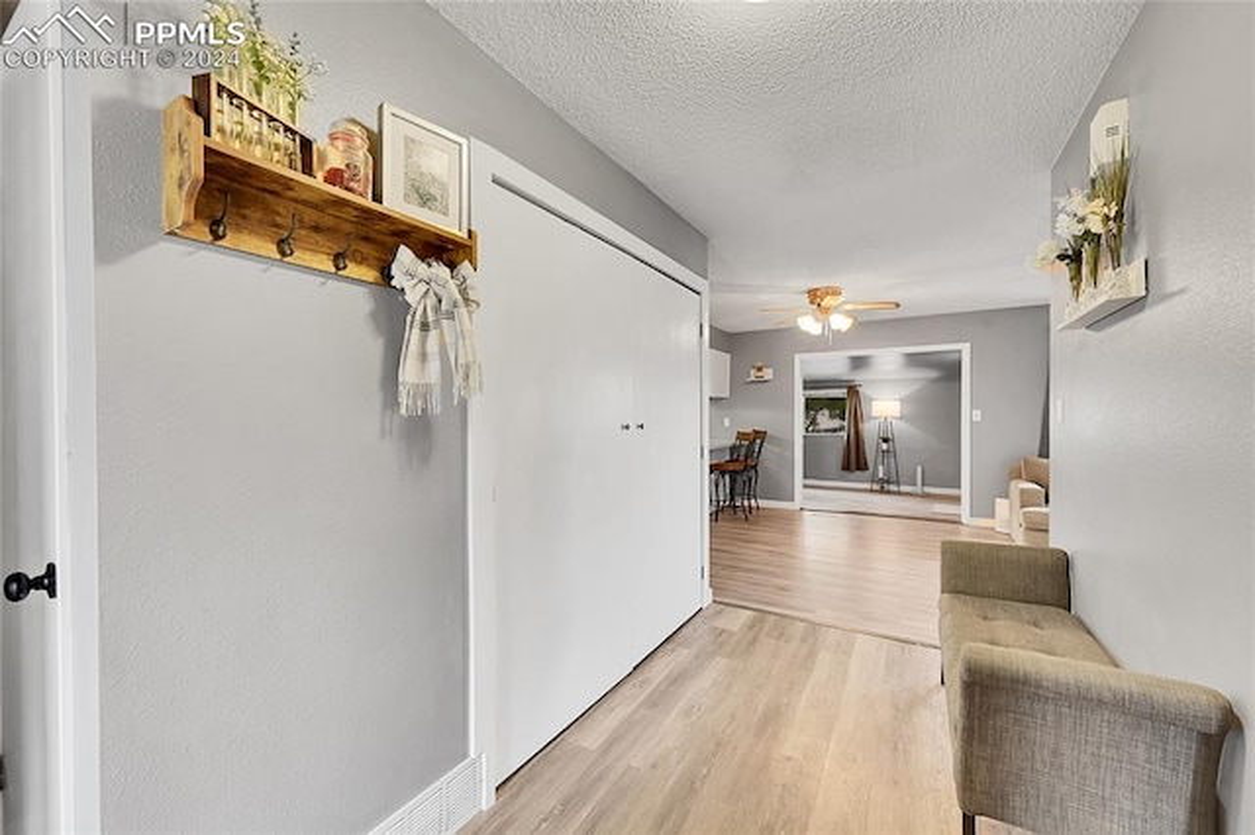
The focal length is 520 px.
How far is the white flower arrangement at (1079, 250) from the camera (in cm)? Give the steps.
Opposite edges: (1078, 189), (1078, 299)
Physical size ≈ 36.3 cm
Apparent size = 299 - 189 = 110 px
Depth = focal length · physical size / apparent size = 520 · 36.3 / 110 = 171.6 cm
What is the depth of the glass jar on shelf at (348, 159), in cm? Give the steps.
Opposite edges: (350, 118), (348, 191)
Physical size ≈ 17.1 cm
Apparent size = √((350 - 348)² + (191 - 118)²) = 73 px
Depth = focal length · physical size / apparent size = 520 · 17.1 / 73 = 121.8 cm
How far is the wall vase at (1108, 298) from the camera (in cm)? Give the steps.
Opposite edges: (1059, 324), (1147, 278)
Physical size ≈ 29.6 cm
Apparent size = √((1147 - 1059)² + (324 - 278)²) = 99 px
Depth = focal length · physical size / apparent size = 520 · 29.6 / 99 = 155.5 cm
